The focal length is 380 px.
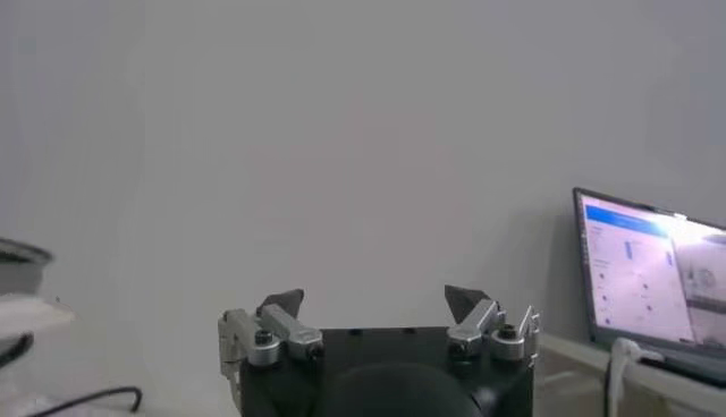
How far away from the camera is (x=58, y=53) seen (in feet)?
1.747

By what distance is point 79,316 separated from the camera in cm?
53.2

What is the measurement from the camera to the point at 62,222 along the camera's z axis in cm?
52.9

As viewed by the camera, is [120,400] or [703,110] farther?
[703,110]

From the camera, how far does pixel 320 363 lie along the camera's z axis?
0.456 ft

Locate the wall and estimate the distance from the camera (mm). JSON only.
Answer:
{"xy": [363, 136], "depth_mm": 627}

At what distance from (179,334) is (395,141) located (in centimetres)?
45.2

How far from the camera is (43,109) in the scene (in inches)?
20.76

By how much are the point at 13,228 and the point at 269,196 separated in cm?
34.9

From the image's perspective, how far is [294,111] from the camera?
0.601 metres

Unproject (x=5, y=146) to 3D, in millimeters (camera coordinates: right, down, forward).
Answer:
(-501, -92, 517)

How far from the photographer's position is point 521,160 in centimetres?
69.1

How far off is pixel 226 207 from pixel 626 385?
0.575 meters

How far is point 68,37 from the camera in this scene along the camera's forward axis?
21.08 inches

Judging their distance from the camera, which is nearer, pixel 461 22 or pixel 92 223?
pixel 92 223

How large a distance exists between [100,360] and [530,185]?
748 mm

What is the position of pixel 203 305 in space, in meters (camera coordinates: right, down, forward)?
(-0.246, 0.139, 0.563)
